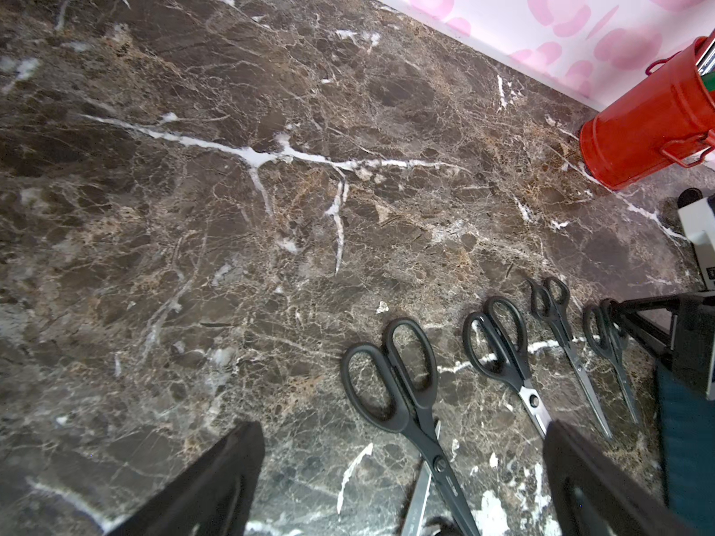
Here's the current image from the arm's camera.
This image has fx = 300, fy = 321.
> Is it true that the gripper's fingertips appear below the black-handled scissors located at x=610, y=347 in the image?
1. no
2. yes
2
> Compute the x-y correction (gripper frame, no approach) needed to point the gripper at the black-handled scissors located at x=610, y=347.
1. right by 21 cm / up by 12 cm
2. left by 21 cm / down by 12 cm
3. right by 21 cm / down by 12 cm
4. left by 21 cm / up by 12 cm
3
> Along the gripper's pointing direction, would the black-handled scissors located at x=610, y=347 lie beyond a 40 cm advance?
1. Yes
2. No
2
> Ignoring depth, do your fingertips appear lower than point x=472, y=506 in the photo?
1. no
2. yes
1
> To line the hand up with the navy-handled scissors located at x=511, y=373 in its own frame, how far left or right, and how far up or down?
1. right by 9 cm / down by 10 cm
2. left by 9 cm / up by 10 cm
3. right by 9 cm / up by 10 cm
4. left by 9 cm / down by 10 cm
1
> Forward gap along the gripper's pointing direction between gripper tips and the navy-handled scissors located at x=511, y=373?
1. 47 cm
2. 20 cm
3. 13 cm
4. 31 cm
3
